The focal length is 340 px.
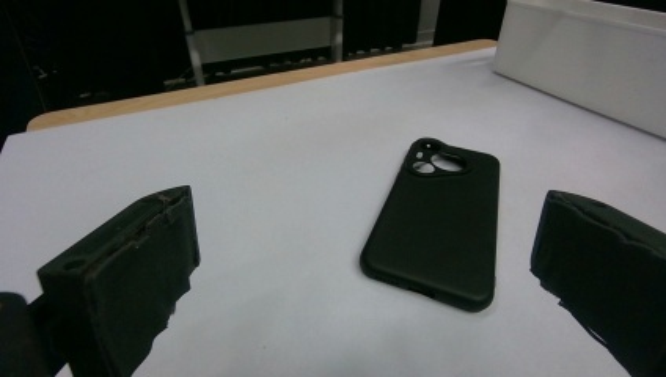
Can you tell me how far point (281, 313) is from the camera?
0.185m

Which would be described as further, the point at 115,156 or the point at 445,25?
the point at 445,25

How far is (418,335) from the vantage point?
177 mm

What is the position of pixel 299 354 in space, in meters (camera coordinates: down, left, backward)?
(0.081, 0.017, -0.167)

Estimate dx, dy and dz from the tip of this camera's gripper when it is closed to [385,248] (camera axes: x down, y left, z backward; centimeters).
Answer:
(2.9, -2.3, -9.6)

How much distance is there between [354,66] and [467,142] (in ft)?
0.962

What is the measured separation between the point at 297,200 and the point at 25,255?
175mm

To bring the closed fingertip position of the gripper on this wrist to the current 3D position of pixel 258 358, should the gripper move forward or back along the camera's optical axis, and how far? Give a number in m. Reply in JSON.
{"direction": "forward", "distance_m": 0.052}

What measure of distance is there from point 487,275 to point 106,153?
324 mm

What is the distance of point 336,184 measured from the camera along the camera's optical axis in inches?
10.86

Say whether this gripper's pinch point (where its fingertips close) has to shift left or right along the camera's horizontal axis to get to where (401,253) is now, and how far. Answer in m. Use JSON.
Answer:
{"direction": "right", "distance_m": 0.032}

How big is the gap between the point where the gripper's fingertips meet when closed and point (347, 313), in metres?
0.094

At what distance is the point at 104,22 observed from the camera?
1.402 meters

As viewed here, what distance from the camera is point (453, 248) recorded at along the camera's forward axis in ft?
0.690

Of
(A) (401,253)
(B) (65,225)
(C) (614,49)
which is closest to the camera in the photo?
(A) (401,253)

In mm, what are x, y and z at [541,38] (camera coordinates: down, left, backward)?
(-183, -253, -412)

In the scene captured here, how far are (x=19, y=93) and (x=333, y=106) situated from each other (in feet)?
4.037

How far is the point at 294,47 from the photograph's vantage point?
178.3 centimetres

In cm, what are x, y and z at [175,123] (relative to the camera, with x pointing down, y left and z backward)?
(-6.8, 16.4, -35.3)

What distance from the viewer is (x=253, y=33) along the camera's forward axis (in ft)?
5.369

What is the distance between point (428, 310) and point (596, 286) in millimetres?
125

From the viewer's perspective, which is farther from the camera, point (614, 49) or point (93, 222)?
point (614, 49)

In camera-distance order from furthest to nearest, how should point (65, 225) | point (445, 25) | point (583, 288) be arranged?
1. point (445, 25)
2. point (65, 225)
3. point (583, 288)

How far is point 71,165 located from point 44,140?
6.3 centimetres

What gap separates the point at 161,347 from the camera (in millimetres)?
168

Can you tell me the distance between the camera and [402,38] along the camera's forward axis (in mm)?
2571

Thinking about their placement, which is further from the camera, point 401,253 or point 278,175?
point 278,175
